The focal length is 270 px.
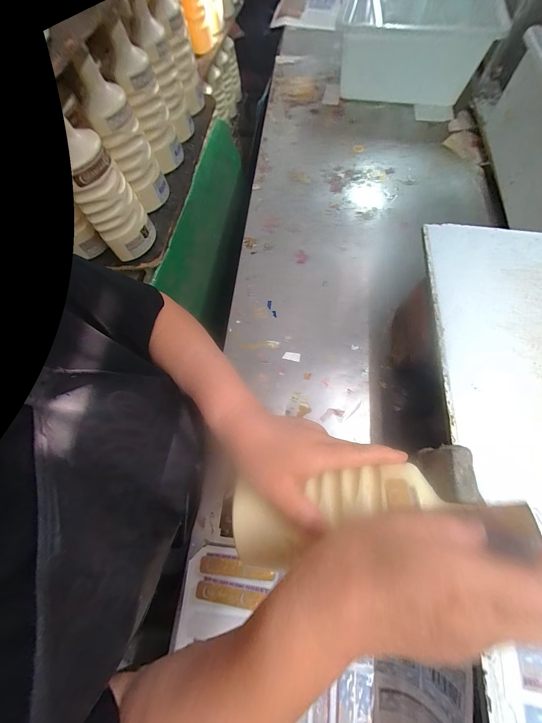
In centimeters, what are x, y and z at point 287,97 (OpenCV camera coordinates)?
(4.2, -67.5, 68.0)

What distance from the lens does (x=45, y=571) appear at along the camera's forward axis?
0.157 meters

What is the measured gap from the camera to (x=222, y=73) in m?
0.790

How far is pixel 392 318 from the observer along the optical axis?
47.5 centimetres

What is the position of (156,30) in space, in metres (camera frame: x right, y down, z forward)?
(-0.197, -0.567, 0.455)

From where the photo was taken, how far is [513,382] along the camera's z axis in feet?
0.991

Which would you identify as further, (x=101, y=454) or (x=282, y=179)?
(x=282, y=179)

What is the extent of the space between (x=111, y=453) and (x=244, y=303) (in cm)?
33.0

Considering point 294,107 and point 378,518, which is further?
point 294,107

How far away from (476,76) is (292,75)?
1.561 feet

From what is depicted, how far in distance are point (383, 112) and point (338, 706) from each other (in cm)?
108.5

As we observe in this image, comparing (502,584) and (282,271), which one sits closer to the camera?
(502,584)

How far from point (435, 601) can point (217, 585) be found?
291mm

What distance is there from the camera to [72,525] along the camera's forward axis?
7.13 inches

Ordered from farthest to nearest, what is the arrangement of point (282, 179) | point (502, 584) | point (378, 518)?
point (282, 179), point (378, 518), point (502, 584)

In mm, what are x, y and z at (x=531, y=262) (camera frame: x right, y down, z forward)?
(365, -139, 372)

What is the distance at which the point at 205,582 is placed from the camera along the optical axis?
33.3 cm

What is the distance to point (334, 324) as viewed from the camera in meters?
0.475

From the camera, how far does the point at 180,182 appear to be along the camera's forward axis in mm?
587

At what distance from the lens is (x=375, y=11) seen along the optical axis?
2.155 feet

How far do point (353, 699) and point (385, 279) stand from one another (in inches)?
22.99

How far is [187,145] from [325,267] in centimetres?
43.2

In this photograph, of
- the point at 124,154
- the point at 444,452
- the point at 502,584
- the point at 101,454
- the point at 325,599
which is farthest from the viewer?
the point at 124,154
